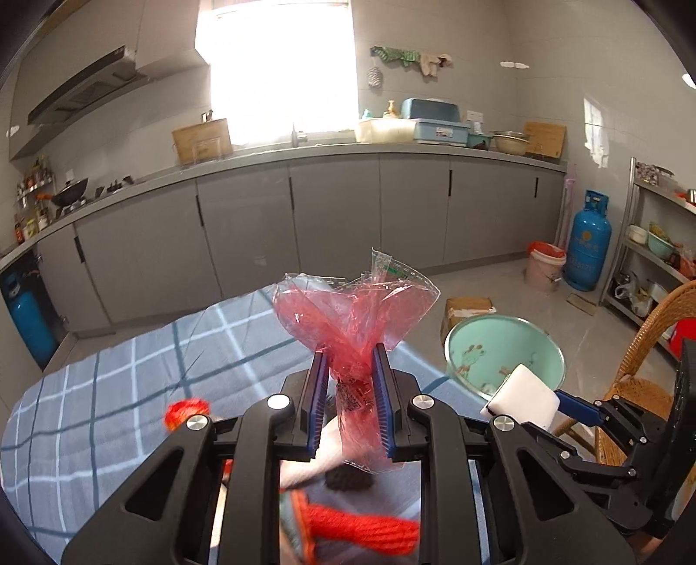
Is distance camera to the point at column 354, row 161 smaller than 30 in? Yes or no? No.
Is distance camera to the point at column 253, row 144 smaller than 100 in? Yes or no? Yes.
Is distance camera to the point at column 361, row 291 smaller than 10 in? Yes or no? Yes.
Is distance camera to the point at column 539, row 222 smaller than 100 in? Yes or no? Yes.
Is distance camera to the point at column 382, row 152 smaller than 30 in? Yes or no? No.
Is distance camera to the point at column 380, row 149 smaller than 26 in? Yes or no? No.
